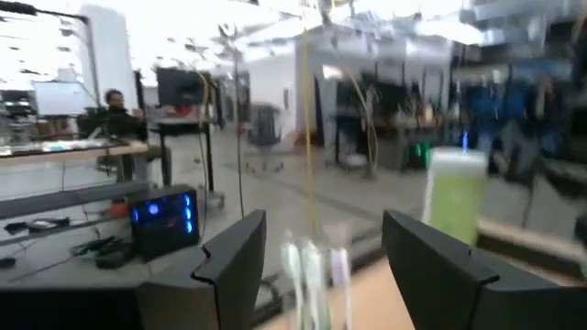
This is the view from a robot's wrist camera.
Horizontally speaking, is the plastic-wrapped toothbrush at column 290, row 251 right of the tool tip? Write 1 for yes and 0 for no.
0
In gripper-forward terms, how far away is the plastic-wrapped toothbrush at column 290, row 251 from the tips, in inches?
5.9
